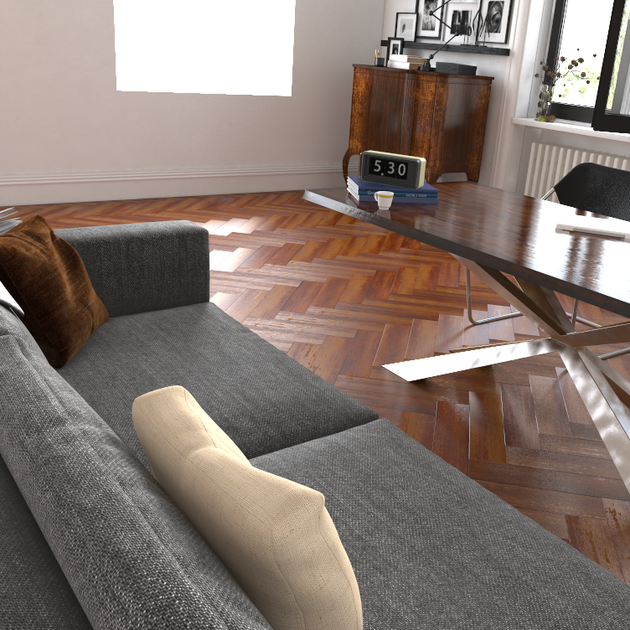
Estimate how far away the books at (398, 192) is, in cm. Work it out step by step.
Edges: (347, 185), (438, 192)
True size ≈ 39.5 cm
Apparent size = sqrt((438 - 347)^2 + (192 - 185)^2) = 91 px
Focal length ≈ 740 px
Distance from the camera = focal length * true size / apparent size = 740 * 39.5 / 91 = 321.2 cm
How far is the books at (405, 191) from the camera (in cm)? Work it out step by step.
Edges: (347, 184), (438, 191)
True size ≈ 39.4 cm
Apparent size = sqrt((438 - 347)^2 + (191 - 184)^2) = 91 px
Distance from the camera = focal length * true size / apparent size = 740 * 39.4 / 91 = 320.4 cm
